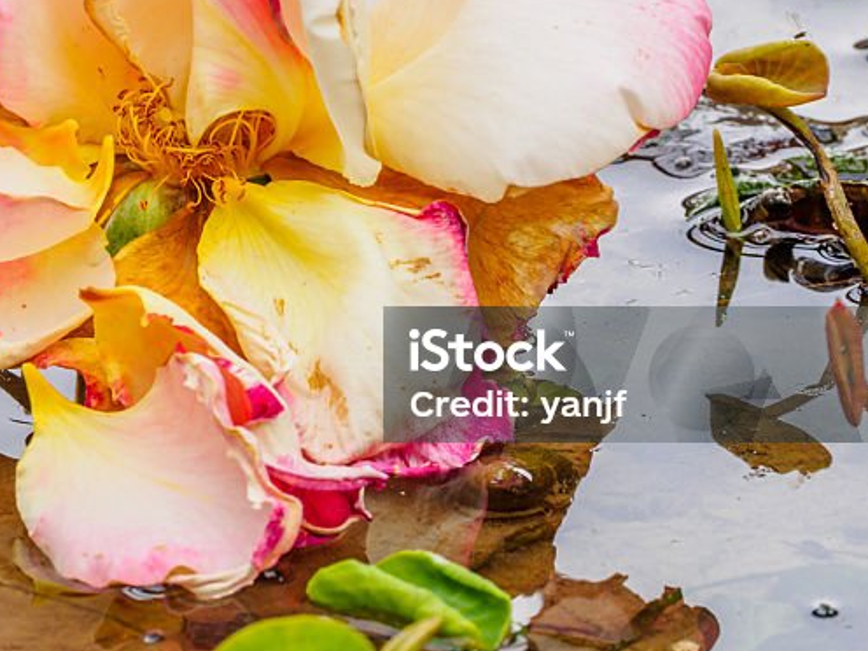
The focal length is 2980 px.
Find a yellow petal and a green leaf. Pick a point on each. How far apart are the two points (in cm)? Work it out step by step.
Yellow petal: pixel (328, 296), depth ≈ 32.8 cm
Green leaf: pixel (419, 595), depth ≈ 30.2 cm
Gap in the image plane ≈ 3.1 cm
Depth gap = 32.8 - 30.2 = 2.6 cm
Total distance = √(gap in the image plane² + depth gap²) = √(3.1² + 2.6²) = 4.0 cm
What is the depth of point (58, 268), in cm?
33.4
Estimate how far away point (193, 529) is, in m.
0.312
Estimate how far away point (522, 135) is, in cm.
32.4
